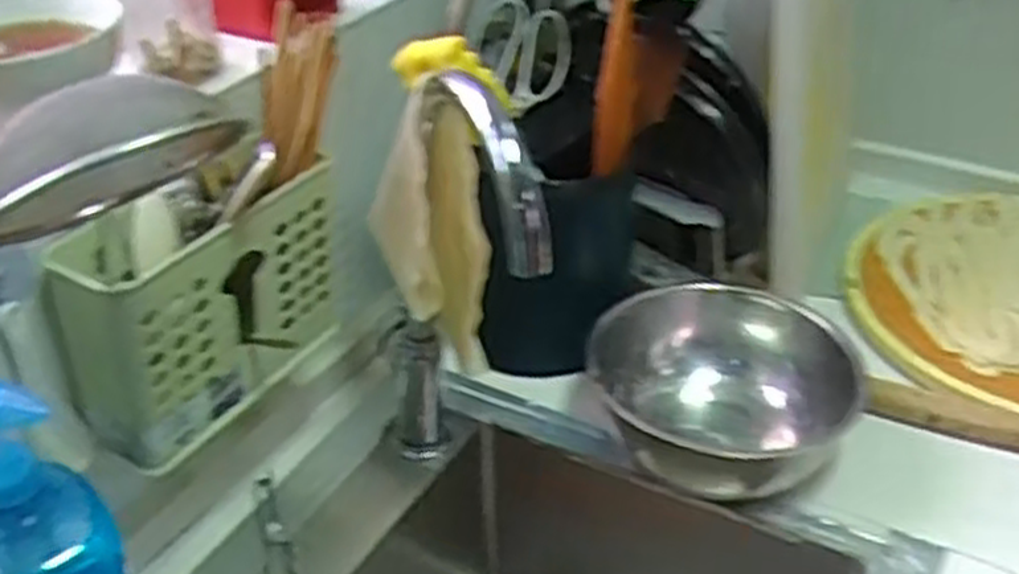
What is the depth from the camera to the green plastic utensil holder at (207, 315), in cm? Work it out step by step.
Opposite edges: (57, 346), (333, 273)
Physical size across the view ≈ 20.3 cm
Size in pixels = √((333 − 57)² + (346 − 273)²) = 285 px
Focal length ≈ 1040 px
Distance from the camera = focal length × physical size / size in pixels = 1040 × 20.3 / 285 = 74.1 cm
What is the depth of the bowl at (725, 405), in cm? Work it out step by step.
Opposite edges: (588, 376), (864, 376)
Physical size across the view ≈ 24.4 cm
Size in pixels = 864 − 588 = 276 px
Distance from the camera = focal length × physical size / size in pixels = 1040 × 24.4 / 276 = 91.9 cm
